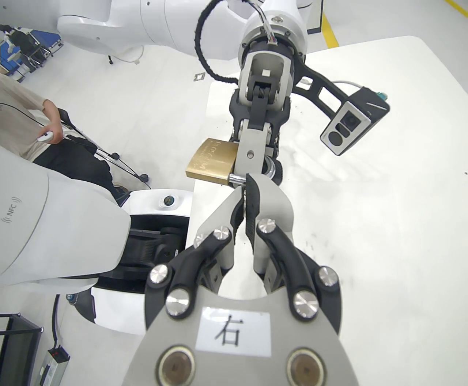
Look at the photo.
is the padlock at x=210, y=163 over 5 cm wide
True or false? False
